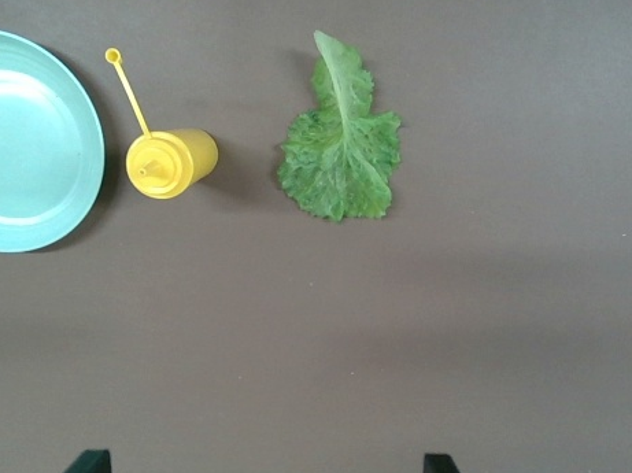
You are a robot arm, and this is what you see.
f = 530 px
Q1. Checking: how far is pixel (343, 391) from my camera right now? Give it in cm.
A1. Pixel (343, 391) is at a depth of 56.7 centimetres.

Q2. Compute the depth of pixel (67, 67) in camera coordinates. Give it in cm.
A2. The distance between the lens and pixel (67, 67) is 49.2 centimetres.

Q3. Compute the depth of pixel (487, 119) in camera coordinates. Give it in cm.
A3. Measured from the camera, pixel (487, 119) is 51.6 centimetres away.

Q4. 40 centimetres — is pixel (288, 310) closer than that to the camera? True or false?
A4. False.

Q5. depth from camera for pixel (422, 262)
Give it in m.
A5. Relative to the camera, pixel (422, 262) sits at a depth of 0.541 metres.

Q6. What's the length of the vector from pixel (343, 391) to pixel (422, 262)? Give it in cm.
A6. Pixel (422, 262) lies at a distance from pixel (343, 391) of about 16.4 centimetres.

